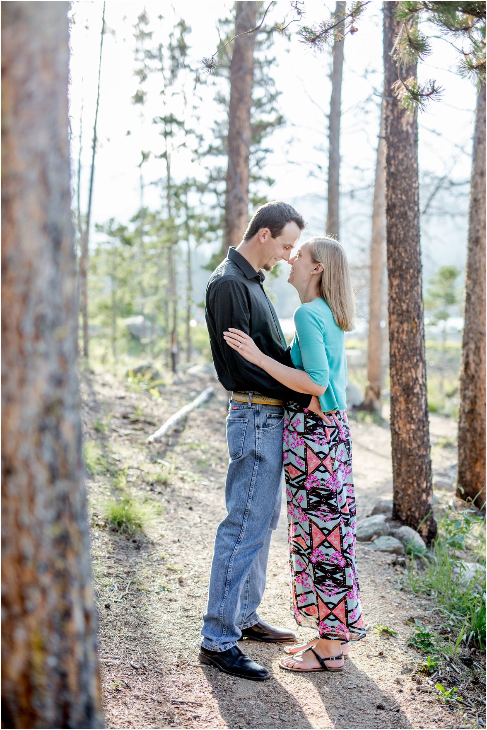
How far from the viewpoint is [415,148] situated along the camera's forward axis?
14.8 ft

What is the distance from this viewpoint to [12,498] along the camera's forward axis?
126 cm

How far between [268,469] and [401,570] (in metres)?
2.20

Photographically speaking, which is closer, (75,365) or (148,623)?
(75,365)

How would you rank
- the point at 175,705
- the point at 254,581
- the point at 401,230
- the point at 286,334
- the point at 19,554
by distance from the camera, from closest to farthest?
the point at 19,554
the point at 175,705
the point at 254,581
the point at 401,230
the point at 286,334

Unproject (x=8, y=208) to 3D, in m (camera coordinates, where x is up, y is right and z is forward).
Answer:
(0.36, -0.54, 1.24)

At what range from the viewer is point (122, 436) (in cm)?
674

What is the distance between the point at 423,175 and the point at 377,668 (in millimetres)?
9241

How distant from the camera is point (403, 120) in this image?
4484mm

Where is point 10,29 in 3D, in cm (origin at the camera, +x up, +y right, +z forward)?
(78, -54, 124)

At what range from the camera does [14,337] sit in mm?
1251

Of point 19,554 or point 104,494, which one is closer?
point 19,554

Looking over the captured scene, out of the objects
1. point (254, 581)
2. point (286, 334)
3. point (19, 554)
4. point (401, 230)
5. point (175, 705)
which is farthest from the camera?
point (286, 334)

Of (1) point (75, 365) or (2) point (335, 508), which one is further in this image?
(2) point (335, 508)

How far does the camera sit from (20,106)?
4.08ft

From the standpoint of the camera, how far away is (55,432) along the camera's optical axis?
1.30m

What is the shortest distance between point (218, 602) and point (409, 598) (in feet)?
5.90

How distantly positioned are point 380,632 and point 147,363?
1002cm

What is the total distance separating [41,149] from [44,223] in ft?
0.57

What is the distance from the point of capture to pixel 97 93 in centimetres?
941

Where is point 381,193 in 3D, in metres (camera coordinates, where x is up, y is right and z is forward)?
(3.61, 2.90, 11.30)

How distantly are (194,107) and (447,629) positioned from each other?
1374 centimetres

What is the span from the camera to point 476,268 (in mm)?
6074
